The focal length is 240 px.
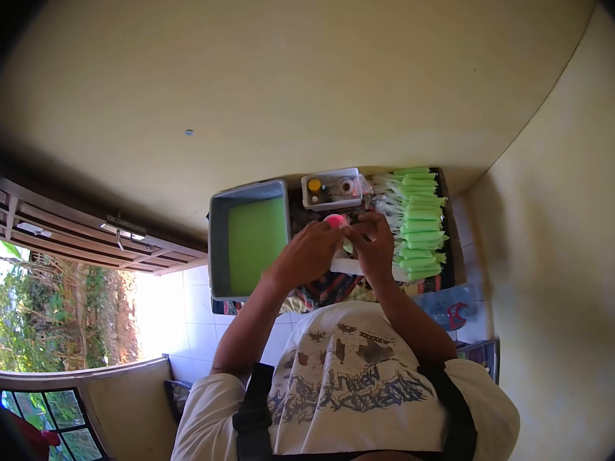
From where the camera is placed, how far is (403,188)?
749 mm

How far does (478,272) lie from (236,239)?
119.0 centimetres

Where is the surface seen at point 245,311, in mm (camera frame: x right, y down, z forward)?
(-104, 132, 365)

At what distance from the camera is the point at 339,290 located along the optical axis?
78.4cm

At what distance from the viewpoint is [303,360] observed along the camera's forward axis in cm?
32.7

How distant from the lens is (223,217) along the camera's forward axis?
873mm

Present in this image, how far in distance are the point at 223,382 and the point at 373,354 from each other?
252 mm

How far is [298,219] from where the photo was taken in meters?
0.888

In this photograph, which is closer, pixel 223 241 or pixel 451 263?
pixel 451 263

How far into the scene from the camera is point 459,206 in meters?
1.110

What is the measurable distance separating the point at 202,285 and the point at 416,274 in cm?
146.4

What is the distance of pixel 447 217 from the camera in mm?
757

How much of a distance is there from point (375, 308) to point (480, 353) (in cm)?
96.8

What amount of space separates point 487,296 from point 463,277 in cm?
44.5

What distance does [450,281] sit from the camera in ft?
2.324

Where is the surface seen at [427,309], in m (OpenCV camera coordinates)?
(0.635, 0.424, 1.095)

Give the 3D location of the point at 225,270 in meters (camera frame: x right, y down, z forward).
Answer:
(-0.312, 0.150, 0.852)

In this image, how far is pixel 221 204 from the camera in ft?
2.790

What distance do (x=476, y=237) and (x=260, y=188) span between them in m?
1.062

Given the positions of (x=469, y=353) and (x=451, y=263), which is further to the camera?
(x=469, y=353)
